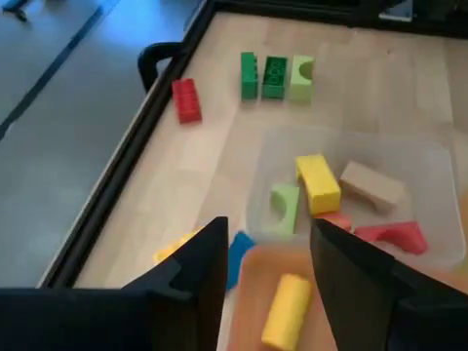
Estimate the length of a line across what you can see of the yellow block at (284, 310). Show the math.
True size ≈ 3.0 cm
Opposite edges: (271, 306), (303, 317)
Size in pixels = √((303 − 271)² + (317 − 306)²) = 34 px
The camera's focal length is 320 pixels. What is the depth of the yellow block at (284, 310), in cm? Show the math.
Depth = focal length × true size ÷ size in pixels = 320 × 3.0 ÷ 34 = 28.2 cm
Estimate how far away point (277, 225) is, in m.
0.313
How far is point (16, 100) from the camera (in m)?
1.701
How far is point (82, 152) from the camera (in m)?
1.493
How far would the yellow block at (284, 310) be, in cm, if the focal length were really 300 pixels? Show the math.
Depth = focal length × true size ÷ size in pixels = 300 × 3.0 ÷ 34 = 26.5 cm
